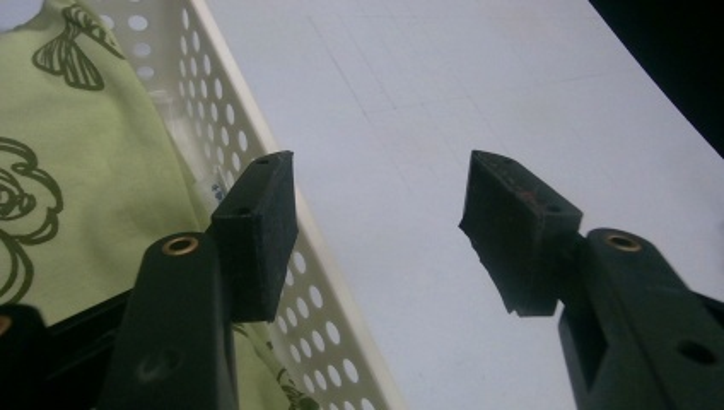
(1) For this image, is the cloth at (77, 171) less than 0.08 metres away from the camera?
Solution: no
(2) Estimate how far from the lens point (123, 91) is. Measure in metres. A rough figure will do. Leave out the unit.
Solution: 0.15
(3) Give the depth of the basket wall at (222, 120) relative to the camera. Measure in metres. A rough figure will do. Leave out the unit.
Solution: 0.16
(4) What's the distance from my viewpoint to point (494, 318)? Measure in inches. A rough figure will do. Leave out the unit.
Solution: 9
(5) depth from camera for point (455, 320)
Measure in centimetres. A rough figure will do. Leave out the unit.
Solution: 23
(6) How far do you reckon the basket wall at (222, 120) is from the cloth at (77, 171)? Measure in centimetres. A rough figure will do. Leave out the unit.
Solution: 6
